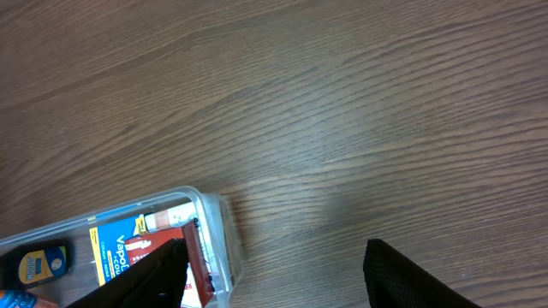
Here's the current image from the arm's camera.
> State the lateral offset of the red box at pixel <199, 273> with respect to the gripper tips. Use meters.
left by 0.075
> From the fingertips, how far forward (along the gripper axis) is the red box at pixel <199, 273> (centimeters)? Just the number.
13.4
